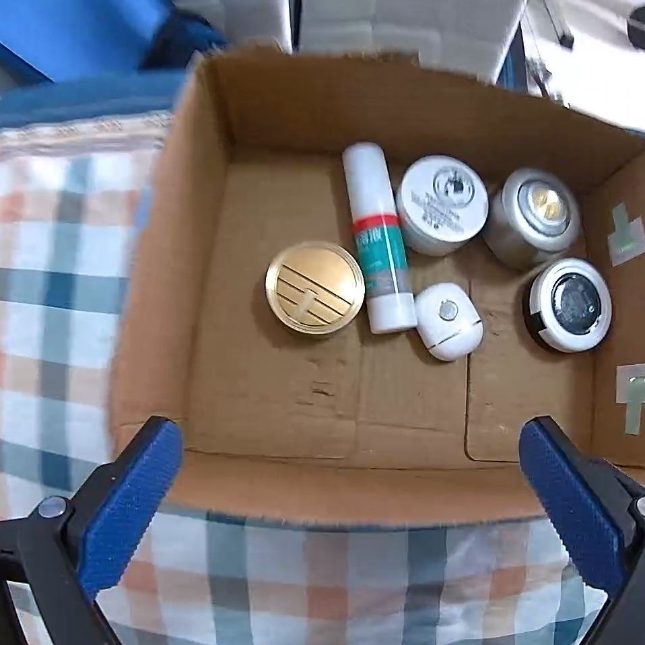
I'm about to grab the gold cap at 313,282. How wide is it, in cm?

approx. 6.3 cm

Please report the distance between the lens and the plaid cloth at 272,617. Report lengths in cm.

approx. 23.6 cm

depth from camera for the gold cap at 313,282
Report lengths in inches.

approx. 10.4 in

